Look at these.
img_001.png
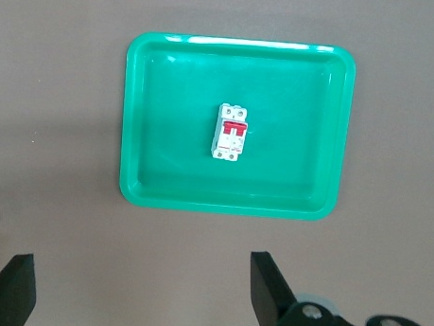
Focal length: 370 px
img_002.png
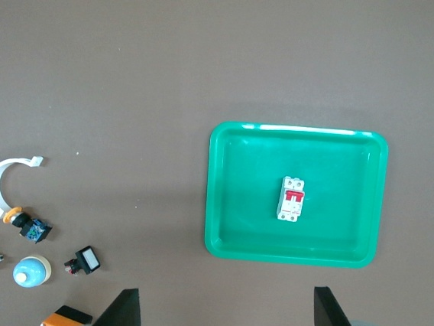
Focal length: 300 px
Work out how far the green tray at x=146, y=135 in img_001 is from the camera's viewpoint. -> About 57.9 centimetres
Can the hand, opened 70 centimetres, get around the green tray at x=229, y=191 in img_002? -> Yes
